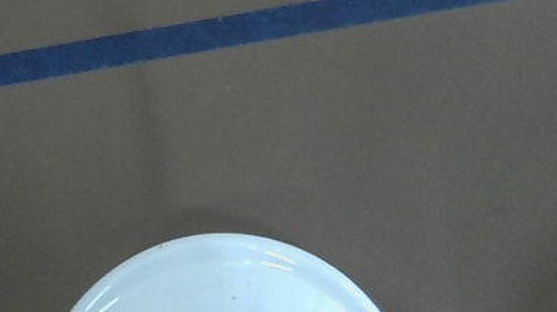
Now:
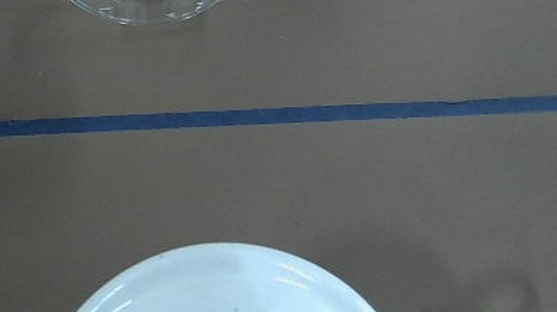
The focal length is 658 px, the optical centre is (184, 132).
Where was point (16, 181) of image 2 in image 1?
out of view
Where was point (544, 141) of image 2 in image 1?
out of view
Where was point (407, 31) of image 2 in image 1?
out of view
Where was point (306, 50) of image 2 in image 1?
out of view
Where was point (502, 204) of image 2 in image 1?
out of view
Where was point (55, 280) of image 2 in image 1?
out of view
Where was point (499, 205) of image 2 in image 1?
out of view
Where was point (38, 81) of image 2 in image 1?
out of view
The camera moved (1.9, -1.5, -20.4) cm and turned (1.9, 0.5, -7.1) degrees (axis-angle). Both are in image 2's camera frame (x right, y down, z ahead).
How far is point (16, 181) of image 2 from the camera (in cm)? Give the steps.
Same point in image 1: out of view, so can't triangulate
Depth: about 40.0 cm
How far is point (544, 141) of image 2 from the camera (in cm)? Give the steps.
Same point in image 1: out of view, so can't triangulate
Depth: about 40.3 cm
